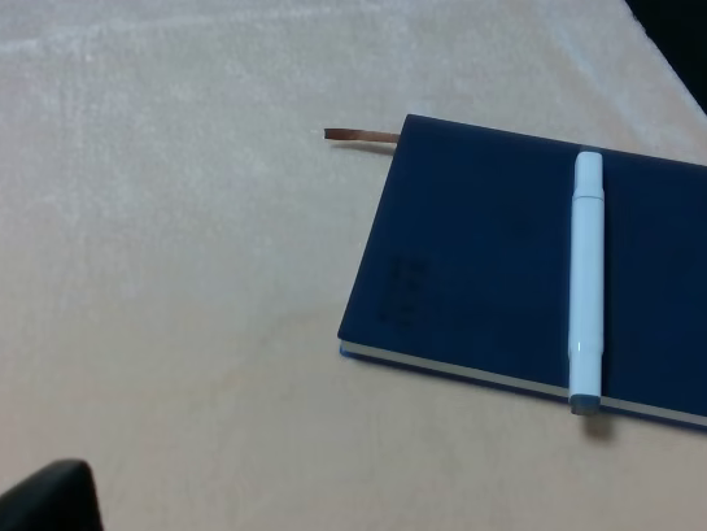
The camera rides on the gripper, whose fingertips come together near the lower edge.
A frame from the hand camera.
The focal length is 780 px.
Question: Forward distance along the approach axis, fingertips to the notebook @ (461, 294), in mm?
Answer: around 254 mm

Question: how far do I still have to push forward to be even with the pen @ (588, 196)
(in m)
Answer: around 0.290 m

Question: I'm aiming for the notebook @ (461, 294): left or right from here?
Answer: right

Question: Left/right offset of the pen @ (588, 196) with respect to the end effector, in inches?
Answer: right: 3.7 in

